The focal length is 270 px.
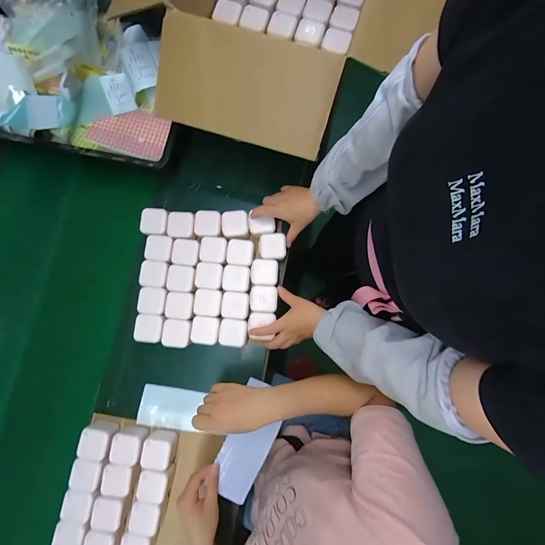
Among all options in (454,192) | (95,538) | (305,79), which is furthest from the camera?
(95,538)

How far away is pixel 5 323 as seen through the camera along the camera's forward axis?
0.676 m

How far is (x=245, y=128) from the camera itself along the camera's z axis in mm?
461

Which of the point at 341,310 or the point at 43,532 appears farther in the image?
the point at 43,532

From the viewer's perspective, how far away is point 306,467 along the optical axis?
466mm

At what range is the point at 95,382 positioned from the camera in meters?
0.757

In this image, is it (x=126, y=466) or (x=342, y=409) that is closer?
(x=342, y=409)

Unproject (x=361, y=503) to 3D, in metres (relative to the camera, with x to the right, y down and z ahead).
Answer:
(0.116, 0.299, 0.344)

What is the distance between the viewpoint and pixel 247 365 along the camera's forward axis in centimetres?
61.2

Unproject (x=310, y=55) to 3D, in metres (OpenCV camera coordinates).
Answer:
(0.060, -0.342, 0.419)

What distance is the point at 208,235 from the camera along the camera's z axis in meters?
0.560

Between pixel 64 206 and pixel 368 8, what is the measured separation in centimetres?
76.2

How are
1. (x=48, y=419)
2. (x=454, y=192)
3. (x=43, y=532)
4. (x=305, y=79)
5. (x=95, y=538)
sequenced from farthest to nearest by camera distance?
(x=48, y=419) > (x=43, y=532) > (x=95, y=538) > (x=305, y=79) > (x=454, y=192)

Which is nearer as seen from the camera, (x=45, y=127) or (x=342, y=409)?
(x=342, y=409)

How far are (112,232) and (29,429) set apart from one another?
0.532 meters

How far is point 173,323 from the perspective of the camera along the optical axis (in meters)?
0.540

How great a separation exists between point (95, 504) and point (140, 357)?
0.263 metres

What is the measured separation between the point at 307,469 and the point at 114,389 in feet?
1.360

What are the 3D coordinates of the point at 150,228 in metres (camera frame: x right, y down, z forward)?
(-0.256, -0.092, 0.558)

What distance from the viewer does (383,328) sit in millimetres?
393

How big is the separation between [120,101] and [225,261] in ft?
1.498

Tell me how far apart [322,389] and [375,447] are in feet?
0.357

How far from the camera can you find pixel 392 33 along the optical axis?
52.3cm
